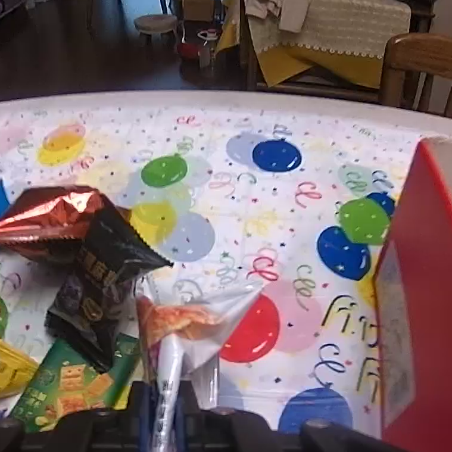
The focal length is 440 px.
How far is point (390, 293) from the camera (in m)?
0.223
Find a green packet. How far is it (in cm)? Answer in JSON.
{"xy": [68, 385], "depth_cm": 22.3}
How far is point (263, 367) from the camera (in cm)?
23.4
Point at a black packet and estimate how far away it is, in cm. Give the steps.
Pixel: (87, 309)
Opposite edges: (70, 345), (136, 233)
Apparent size = √((136 - 70)² + (345 - 233)²) = 130 px
Real size ≈ 7.0 cm
Distance = focal length · real size / apparent size = 440 · 7.0 / 130 = 23.7 cm
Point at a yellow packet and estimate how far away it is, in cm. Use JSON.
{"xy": [1, 371], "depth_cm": 22.1}
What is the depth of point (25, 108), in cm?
45.6
